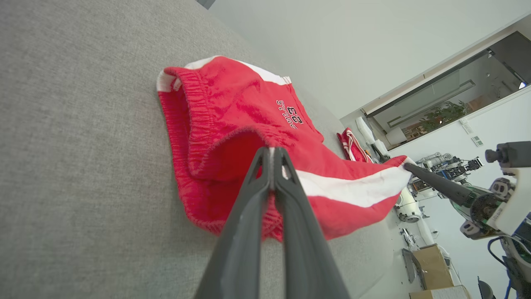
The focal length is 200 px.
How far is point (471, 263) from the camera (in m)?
1.911
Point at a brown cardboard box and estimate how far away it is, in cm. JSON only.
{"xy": [437, 277], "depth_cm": 160.6}
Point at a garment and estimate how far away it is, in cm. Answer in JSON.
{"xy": [233, 108], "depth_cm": 20.2}
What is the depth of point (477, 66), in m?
2.986
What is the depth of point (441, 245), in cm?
211.7
